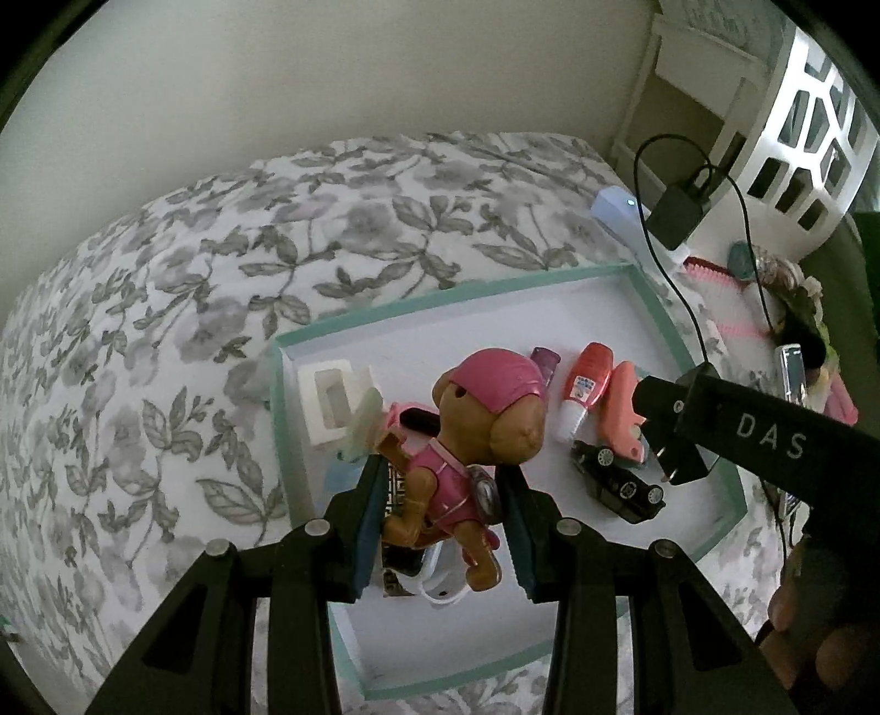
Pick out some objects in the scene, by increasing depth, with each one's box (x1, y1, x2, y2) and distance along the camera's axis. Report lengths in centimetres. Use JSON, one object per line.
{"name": "white teal tray", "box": [272, 264, 746, 699], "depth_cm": 14.8}
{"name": "black toy car", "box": [571, 440, 666, 524], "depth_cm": 16.6}
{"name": "white plastic block", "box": [297, 360, 373, 446], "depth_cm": 18.2}
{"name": "red white bottle", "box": [555, 343, 613, 443], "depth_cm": 20.0}
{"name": "purple small tube", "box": [530, 346, 561, 391], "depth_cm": 21.4}
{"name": "black power adapter", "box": [646, 182, 703, 251], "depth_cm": 22.1}
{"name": "white power strip", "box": [590, 186, 690, 272], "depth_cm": 27.7}

